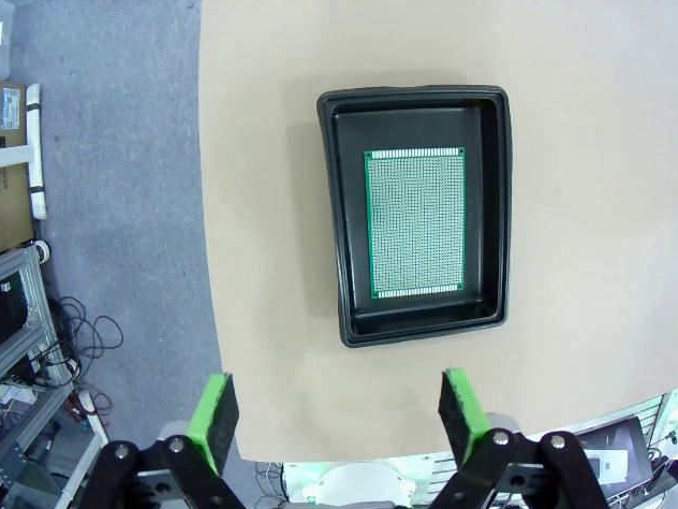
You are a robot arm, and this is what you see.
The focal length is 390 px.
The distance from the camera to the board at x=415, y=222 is 11.8 inches.
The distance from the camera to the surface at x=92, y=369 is 52.1 inches.
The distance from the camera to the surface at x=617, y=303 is 13.4 inches.
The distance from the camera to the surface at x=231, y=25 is 9.8 inches.
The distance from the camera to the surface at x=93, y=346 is 50.7 inches.
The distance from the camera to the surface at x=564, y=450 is 3.4 inches.
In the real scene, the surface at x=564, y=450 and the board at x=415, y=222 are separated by 9.0 inches, point to point.
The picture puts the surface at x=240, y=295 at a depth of 12.3 inches.
